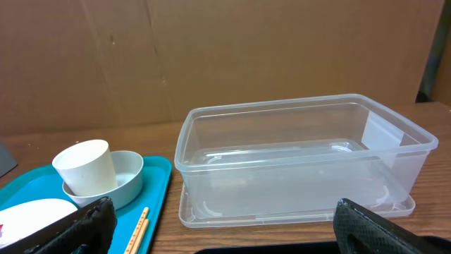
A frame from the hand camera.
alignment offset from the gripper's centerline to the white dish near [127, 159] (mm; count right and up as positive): [-177, -159]
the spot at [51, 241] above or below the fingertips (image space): below
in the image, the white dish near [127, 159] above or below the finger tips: above
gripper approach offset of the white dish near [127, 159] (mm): 282
